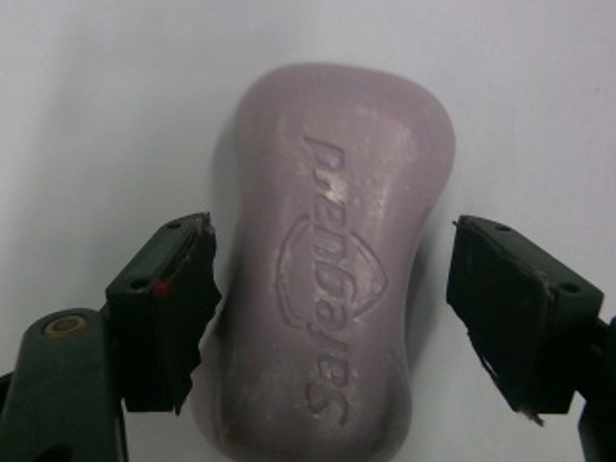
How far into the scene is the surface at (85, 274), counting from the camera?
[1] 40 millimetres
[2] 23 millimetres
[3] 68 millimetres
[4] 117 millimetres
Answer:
[4] 117 millimetres
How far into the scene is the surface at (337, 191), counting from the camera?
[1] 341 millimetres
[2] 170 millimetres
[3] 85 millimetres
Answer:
[3] 85 millimetres
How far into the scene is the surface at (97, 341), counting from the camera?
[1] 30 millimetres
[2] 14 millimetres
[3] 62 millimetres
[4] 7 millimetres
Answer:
[3] 62 millimetres
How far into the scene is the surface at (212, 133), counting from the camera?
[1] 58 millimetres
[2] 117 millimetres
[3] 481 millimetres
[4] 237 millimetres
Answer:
[2] 117 millimetres
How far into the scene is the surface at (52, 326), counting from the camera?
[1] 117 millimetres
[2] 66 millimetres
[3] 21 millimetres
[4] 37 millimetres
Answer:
[2] 66 millimetres
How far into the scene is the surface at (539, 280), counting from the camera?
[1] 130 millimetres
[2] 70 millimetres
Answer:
[2] 70 millimetres
